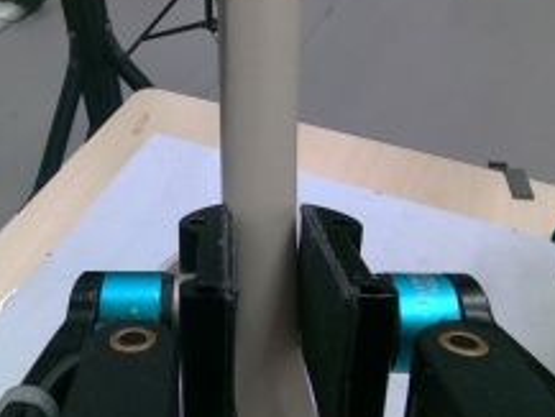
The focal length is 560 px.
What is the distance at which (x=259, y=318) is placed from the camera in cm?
10.6

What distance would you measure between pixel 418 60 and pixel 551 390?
1986 millimetres

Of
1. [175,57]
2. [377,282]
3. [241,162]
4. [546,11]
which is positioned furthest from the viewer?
[546,11]

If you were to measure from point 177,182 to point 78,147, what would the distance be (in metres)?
1.128

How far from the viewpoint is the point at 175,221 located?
519 mm

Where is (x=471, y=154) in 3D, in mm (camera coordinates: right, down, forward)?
(532, -147, 1616)

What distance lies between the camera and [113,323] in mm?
72

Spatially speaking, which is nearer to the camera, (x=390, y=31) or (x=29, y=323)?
(x=29, y=323)

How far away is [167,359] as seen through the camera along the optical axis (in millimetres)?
66

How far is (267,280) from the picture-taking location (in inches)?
4.21

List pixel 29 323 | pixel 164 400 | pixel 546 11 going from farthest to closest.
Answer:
pixel 546 11 > pixel 29 323 > pixel 164 400

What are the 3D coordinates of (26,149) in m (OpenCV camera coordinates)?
(-0.729, -0.172, 1.546)

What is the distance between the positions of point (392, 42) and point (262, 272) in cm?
203.3

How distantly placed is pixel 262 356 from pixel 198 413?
30mm

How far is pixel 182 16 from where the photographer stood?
1998 millimetres

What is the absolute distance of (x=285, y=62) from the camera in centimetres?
10.0

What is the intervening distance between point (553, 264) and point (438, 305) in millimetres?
481

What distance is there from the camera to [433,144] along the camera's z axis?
1.637 metres

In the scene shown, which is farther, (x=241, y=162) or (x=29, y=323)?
(x=29, y=323)

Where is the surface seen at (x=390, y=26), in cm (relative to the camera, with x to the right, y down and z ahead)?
(39.8, -65.5, 208.6)

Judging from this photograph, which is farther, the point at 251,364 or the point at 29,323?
the point at 29,323

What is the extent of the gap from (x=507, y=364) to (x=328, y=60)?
1926mm

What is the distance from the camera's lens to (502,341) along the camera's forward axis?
75 millimetres
